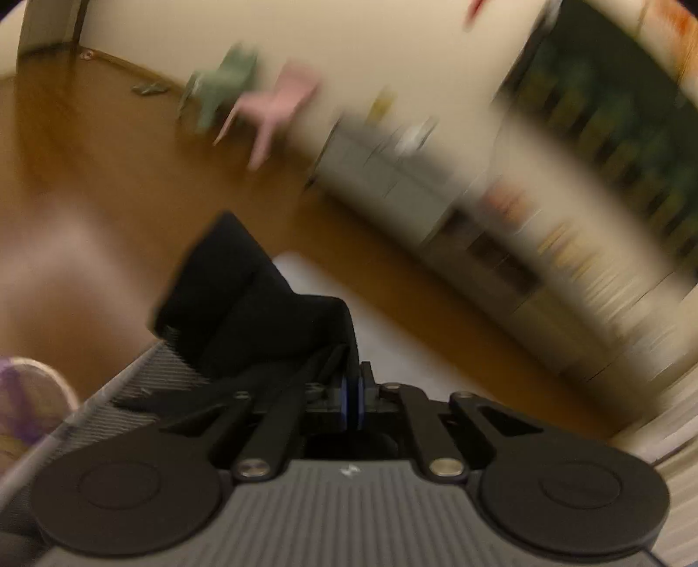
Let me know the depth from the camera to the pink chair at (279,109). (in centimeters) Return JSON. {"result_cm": 158.9}
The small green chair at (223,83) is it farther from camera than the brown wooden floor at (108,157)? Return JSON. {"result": true}
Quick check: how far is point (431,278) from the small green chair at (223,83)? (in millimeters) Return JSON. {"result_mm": 1695}
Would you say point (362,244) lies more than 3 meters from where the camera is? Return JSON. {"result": false}
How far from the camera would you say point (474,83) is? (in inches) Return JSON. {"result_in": 50.8}
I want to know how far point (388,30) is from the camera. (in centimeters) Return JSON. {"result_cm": 132.3}
